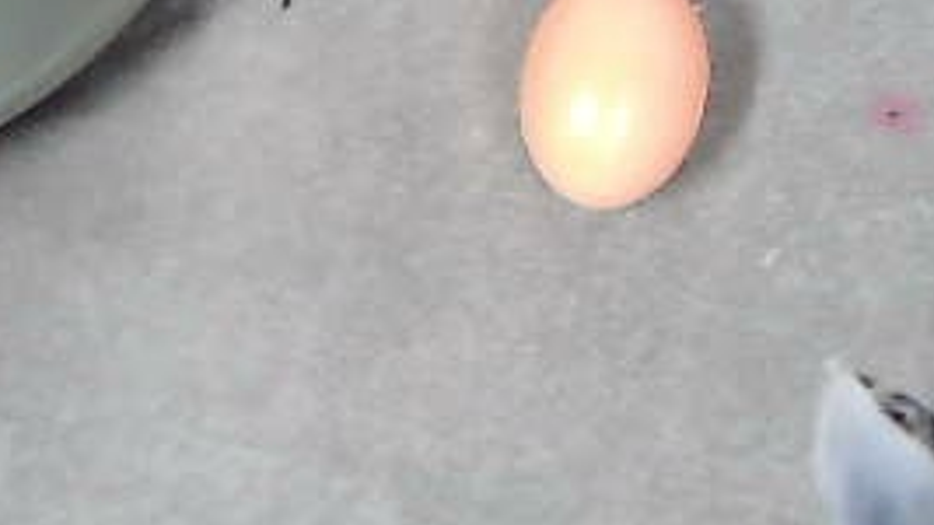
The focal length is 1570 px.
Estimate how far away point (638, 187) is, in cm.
36.0
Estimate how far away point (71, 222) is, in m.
0.425
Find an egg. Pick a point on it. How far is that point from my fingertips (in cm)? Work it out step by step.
Where the fingertips would meet: at (317, 407), depth: about 13.4 cm
Egg: at (620, 54), depth: about 35.6 cm
Forward = object depth - fingertip depth = 35.6 - 13.4 = 22.2 cm
Right of the fingertips: about 6.8 cm
Down from the fingertips: about -3.7 cm
Total distance = sqrt(forward^2 + right^2 + down^2) = sqrt(22.2^2 + 6.8^2 + (-3.7)^2) = 23.5 cm
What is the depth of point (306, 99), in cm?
41.8
